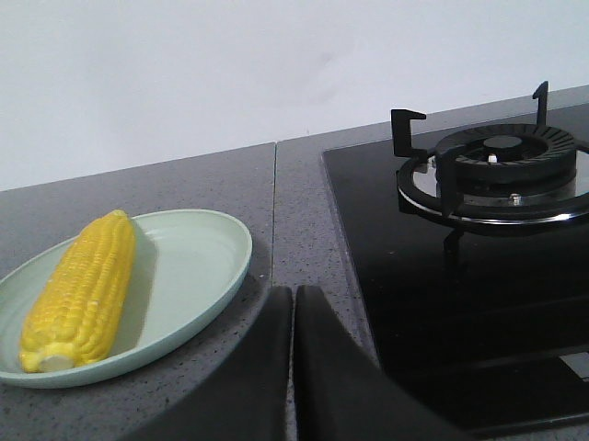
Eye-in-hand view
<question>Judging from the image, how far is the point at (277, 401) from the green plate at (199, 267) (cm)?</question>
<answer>29.1 cm</answer>
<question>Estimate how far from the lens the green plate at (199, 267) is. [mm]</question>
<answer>349 mm</answer>
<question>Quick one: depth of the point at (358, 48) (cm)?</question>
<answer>60.4 cm</answer>
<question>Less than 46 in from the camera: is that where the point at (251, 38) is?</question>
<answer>yes</answer>
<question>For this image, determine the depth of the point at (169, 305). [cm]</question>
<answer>31.2 cm</answer>
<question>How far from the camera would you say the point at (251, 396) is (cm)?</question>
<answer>6.9 cm</answer>
